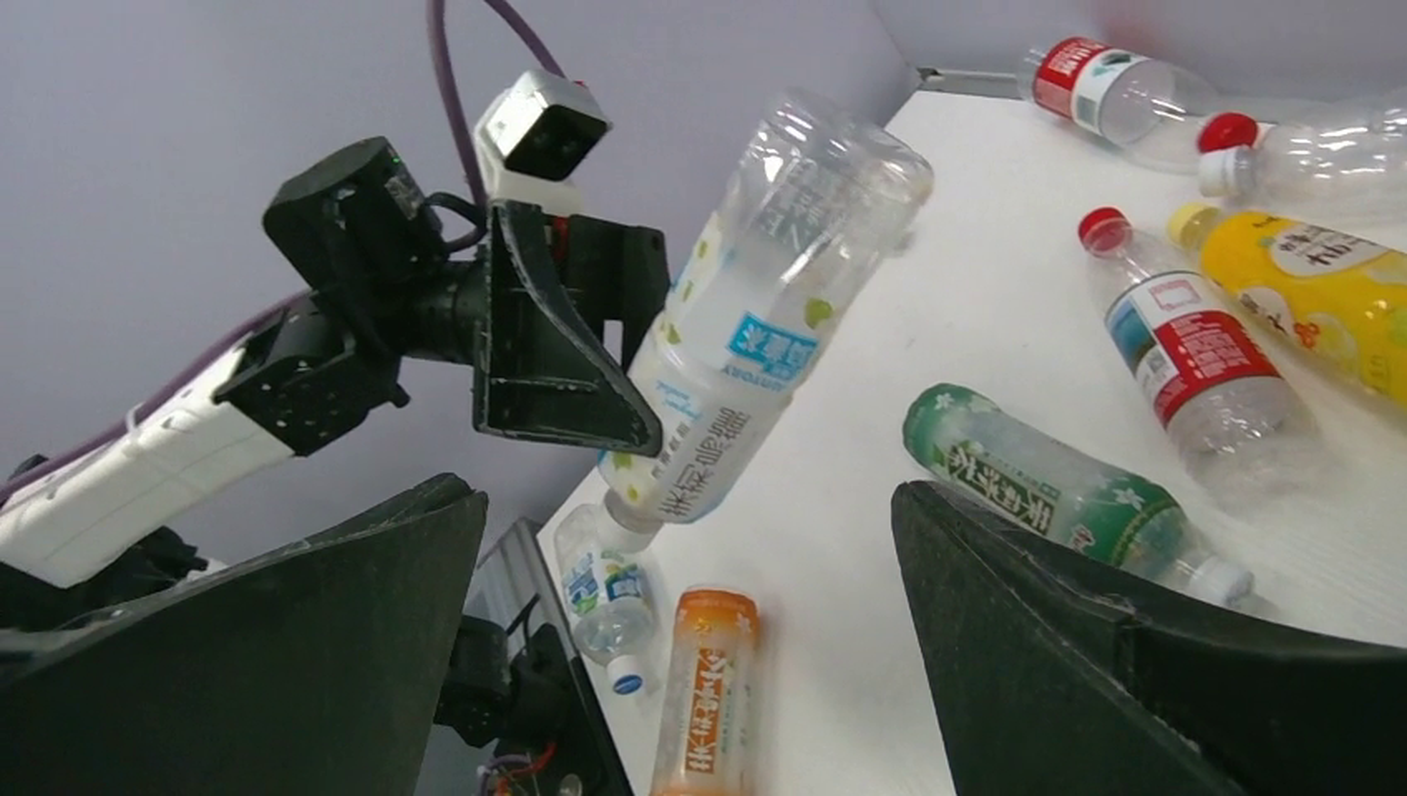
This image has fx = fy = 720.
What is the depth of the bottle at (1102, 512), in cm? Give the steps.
Real size: about 21.5 cm
Edges: (907, 413), (1252, 588)
Size in pixels = sqrt((1252 - 907)^2 + (588 - 413)^2) = 387 px
Distance = focal length * real size / size in pixels = 720 * 21.5 / 387 = 40.0 cm
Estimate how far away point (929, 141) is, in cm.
75.7
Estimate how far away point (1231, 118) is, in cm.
47.9
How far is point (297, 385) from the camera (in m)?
0.359
